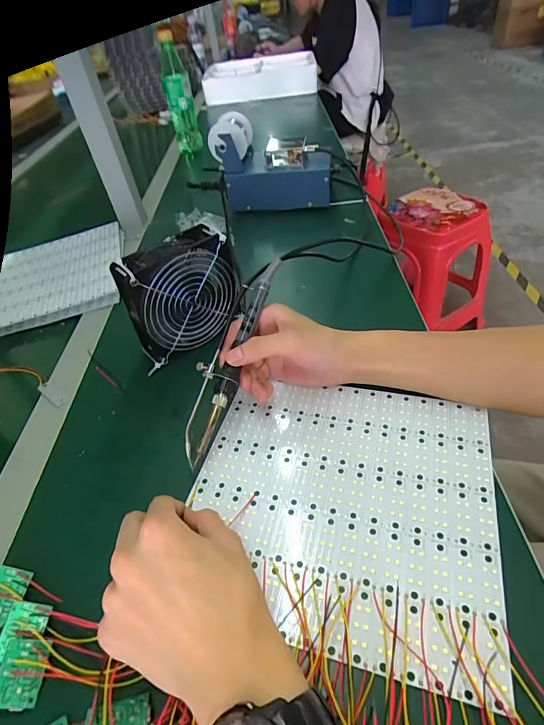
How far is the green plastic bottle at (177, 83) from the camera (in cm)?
91.8
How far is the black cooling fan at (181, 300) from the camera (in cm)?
45.0
